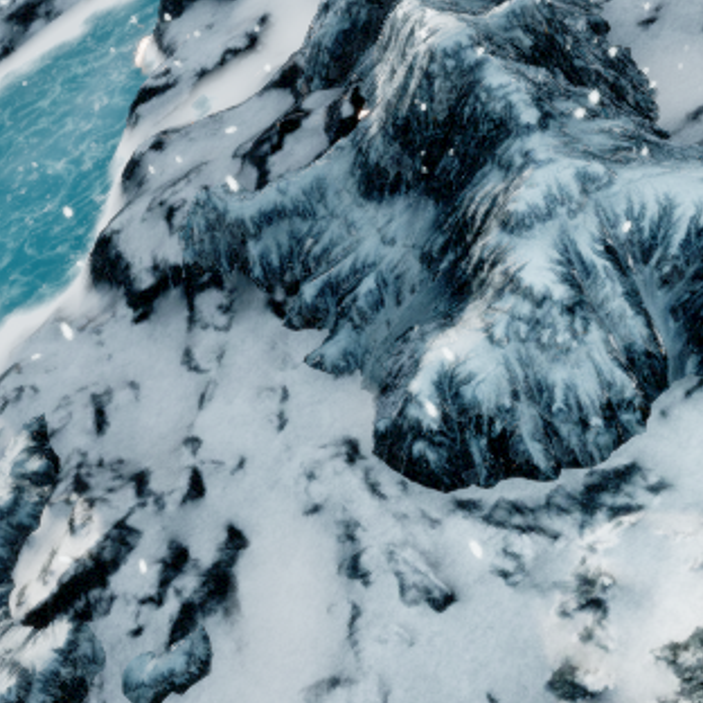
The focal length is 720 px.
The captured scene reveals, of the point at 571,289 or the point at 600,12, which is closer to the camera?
the point at 571,289

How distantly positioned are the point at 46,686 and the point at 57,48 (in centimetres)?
926

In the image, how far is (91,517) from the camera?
13.4ft

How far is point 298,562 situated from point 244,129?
381 cm

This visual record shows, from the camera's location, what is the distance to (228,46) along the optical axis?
7603 millimetres

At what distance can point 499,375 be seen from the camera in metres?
3.60

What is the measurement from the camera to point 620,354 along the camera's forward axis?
359 centimetres

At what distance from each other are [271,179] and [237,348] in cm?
124

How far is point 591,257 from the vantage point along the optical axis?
3.62 metres

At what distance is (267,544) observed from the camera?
3.91m

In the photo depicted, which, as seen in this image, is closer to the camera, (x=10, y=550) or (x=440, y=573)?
(x=440, y=573)

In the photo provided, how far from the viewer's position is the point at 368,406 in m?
4.29

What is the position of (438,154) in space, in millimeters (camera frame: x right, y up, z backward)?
(454, 1084, -4317)

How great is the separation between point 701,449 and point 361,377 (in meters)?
1.83

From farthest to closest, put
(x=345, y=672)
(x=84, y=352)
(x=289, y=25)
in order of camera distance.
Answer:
(x=289, y=25), (x=84, y=352), (x=345, y=672)

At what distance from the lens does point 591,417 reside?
3.50 metres

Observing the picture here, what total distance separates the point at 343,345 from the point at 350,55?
2334mm

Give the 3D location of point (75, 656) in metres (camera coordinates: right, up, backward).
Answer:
(-1.51, -1.67, -3.62)

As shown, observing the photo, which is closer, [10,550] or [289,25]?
[10,550]

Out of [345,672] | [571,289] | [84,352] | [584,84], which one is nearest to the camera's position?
[345,672]

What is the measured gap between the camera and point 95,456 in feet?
15.0

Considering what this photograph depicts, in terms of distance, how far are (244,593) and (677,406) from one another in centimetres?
232

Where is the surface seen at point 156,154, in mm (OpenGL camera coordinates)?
(-1810, 1765, -6615)
